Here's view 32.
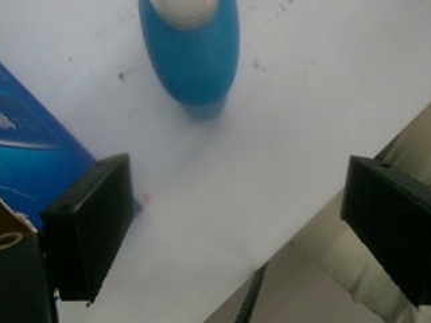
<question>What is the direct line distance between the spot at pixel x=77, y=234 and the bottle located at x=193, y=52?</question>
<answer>4.2in</answer>
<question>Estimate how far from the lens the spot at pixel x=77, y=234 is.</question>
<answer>2.7in</answer>
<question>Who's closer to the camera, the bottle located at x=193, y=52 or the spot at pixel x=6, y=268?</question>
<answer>The spot at pixel x=6, y=268</answer>
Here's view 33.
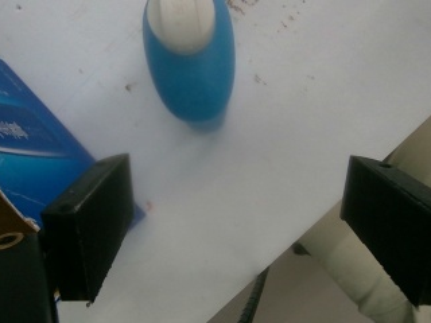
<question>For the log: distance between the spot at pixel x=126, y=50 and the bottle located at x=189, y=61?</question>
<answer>8.2in</answer>
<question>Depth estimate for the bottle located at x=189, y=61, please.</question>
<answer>5.9in</answer>
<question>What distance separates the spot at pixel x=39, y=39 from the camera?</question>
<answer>12.8in</answer>
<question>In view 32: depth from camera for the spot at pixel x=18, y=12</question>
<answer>12.0in</answer>
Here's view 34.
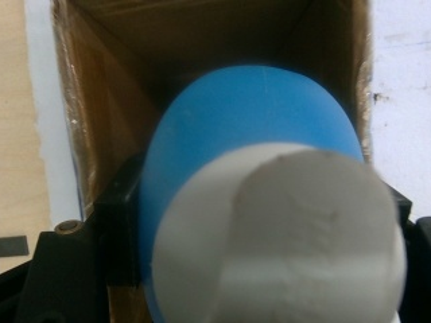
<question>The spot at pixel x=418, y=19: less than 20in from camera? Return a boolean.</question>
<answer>True</answer>
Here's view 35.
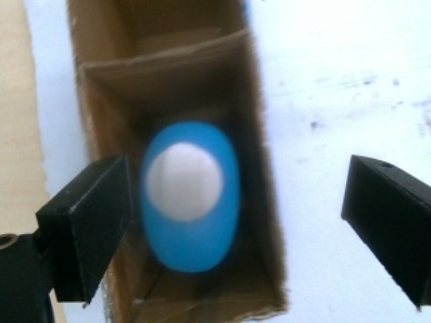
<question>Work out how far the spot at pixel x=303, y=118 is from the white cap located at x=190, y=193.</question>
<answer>9.2in</answer>
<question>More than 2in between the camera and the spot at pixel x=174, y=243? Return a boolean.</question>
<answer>True</answer>
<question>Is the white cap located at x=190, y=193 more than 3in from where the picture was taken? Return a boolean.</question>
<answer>True</answer>
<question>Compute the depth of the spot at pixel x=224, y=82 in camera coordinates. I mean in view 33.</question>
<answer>6.7in</answer>
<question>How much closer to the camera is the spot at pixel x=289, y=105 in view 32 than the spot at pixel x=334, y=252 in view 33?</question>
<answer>5.2in</answer>
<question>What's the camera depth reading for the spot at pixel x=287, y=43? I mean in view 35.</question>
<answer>12.9in</answer>
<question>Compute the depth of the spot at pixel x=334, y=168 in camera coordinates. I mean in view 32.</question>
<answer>12.6in</answer>
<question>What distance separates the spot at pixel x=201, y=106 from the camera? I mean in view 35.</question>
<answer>11.7in</answer>
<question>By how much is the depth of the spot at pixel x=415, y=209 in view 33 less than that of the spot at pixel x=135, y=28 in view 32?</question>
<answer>9.2in</answer>
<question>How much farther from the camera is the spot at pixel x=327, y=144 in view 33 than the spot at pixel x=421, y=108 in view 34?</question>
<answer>3.0in</answer>
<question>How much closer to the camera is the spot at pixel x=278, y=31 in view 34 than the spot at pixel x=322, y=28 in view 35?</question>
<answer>6.9in</answer>
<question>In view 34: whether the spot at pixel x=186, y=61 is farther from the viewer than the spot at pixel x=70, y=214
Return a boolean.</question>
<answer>False</answer>
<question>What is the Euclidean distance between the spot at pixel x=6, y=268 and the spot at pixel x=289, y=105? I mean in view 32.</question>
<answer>11.6in</answer>
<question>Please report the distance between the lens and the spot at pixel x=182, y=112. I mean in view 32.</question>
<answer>12.4in</answer>
